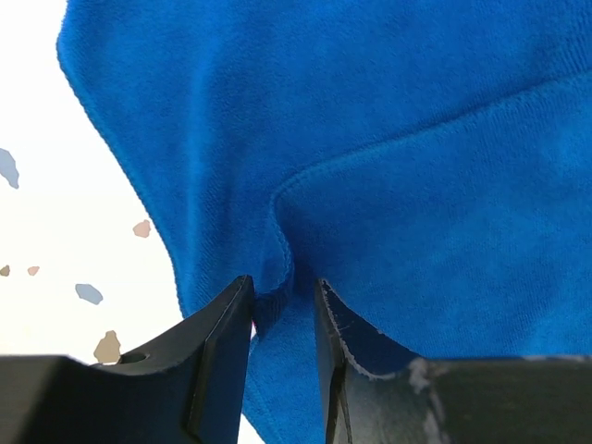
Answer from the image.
Must the end effector translate rightward to align with the blue cloth at (x=387, y=148)?
[A] Yes
[B] No
Answer: [A]
please estimate depth for the blue cloth at (x=387, y=148)
[A] 8 centimetres
[B] 27 centimetres
[C] 14 centimetres
Answer: [C]
